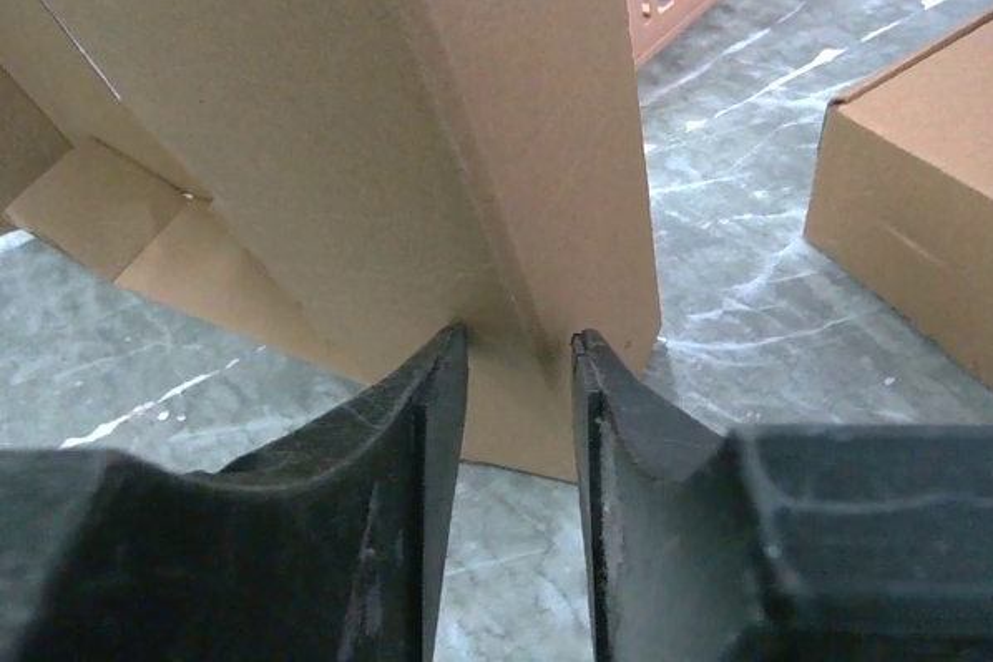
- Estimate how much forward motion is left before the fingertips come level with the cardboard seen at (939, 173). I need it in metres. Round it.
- 0.05 m
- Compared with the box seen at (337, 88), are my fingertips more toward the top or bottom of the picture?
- bottom
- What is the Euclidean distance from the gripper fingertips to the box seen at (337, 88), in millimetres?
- 68 mm
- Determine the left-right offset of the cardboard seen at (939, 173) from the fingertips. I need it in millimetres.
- 115 mm right
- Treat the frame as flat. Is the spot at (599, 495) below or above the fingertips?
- below
